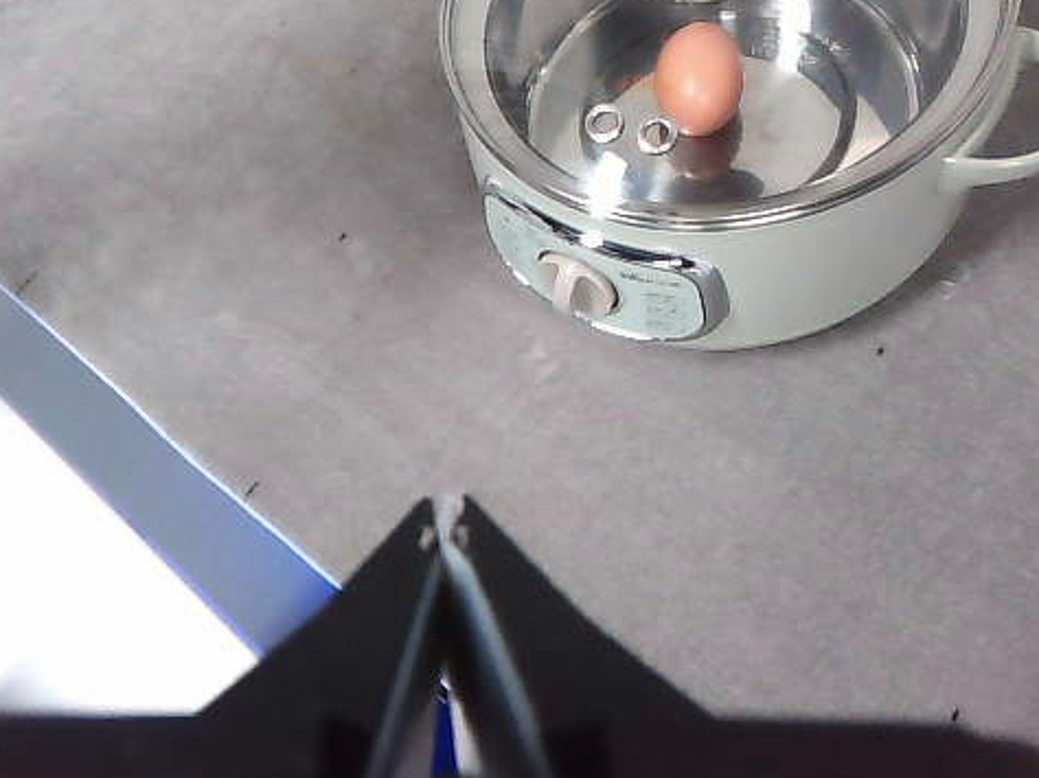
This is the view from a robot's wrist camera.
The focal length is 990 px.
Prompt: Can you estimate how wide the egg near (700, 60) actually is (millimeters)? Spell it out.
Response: Thirty-nine millimetres

